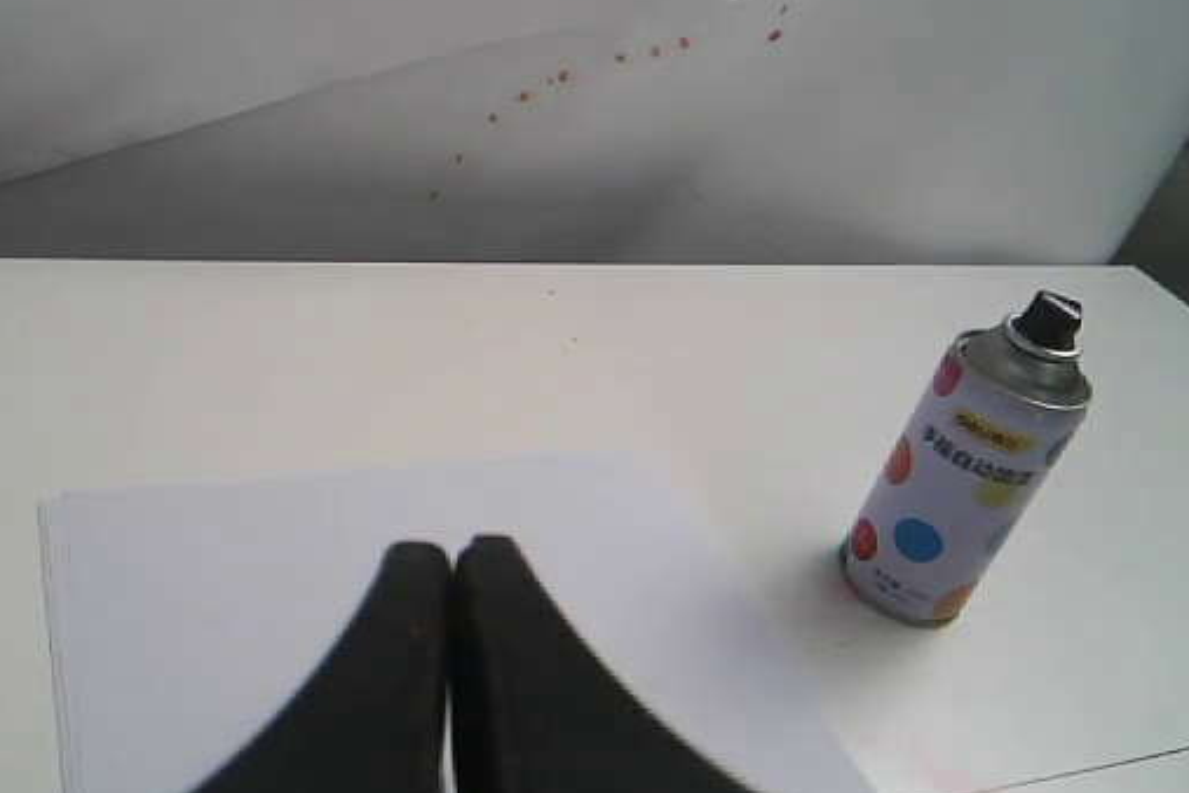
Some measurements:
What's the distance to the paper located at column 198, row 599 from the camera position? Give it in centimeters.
Close to 47.2cm.
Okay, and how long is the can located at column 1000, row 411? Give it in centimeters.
16.4cm, roughly.
